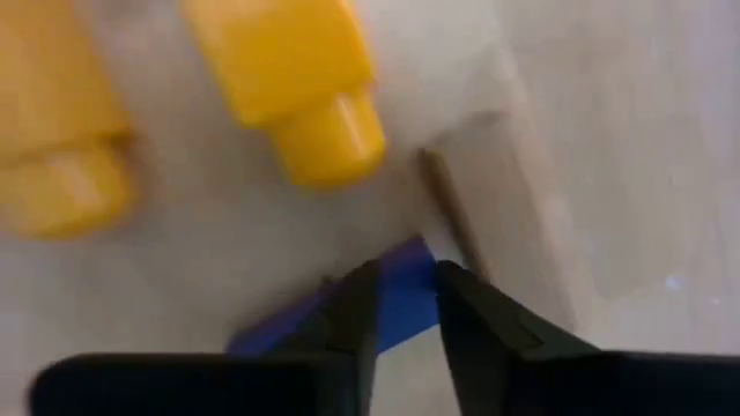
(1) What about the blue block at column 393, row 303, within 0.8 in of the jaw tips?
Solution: Yes.
